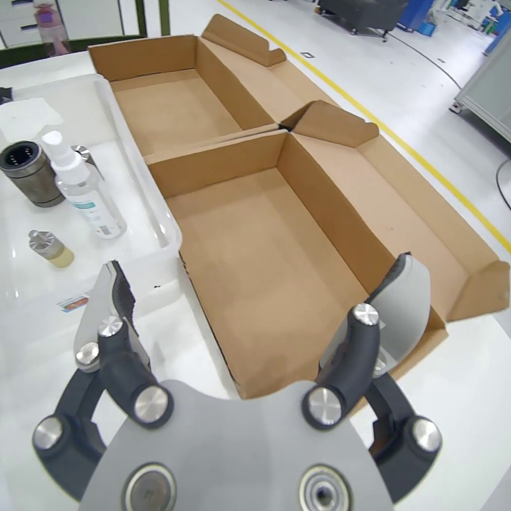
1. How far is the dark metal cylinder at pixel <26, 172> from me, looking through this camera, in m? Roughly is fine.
0.26 metres
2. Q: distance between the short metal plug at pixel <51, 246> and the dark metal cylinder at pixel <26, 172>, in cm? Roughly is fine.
10 centimetres
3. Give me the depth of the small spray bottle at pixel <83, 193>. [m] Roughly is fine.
0.23 metres
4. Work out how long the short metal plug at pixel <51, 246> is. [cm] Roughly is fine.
6 centimetres
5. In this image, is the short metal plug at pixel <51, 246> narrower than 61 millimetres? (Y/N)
Y
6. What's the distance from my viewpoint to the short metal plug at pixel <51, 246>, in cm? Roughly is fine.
25 centimetres
